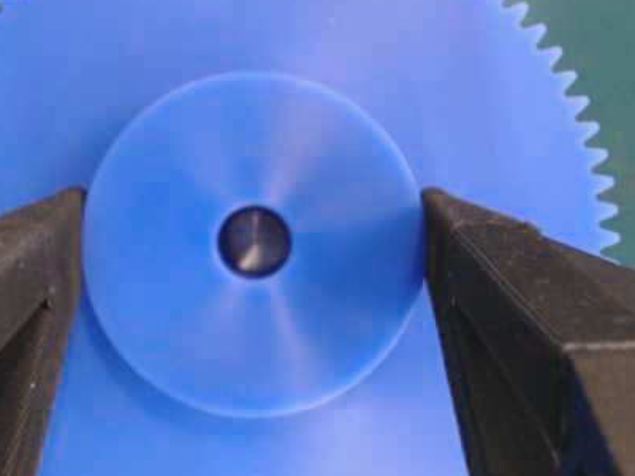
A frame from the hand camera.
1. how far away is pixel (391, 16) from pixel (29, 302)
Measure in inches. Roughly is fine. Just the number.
3
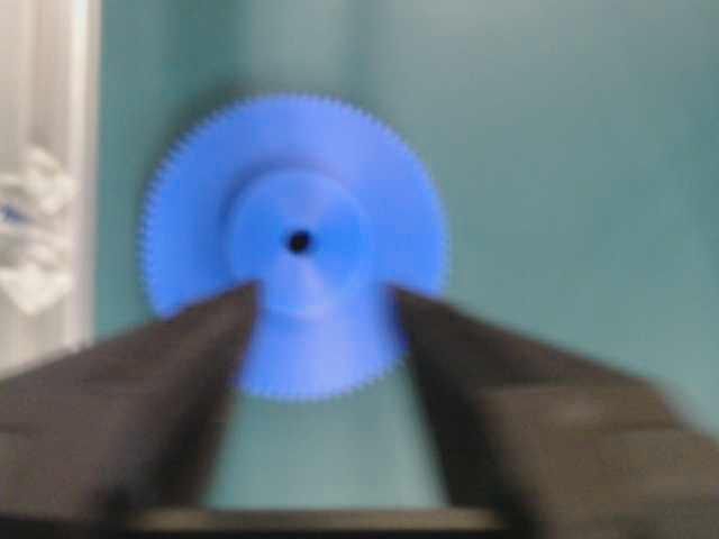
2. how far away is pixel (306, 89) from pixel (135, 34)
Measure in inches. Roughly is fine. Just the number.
3
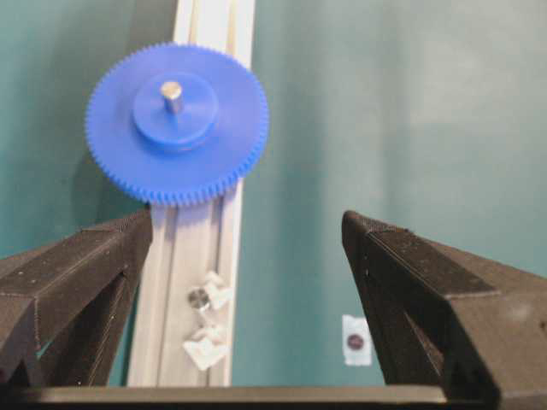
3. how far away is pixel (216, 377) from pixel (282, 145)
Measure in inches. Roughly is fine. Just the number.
7
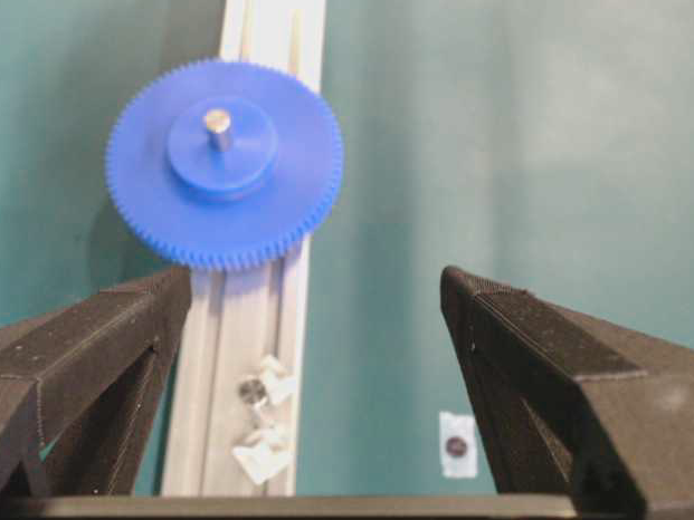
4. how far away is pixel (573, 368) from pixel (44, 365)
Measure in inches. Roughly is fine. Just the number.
3
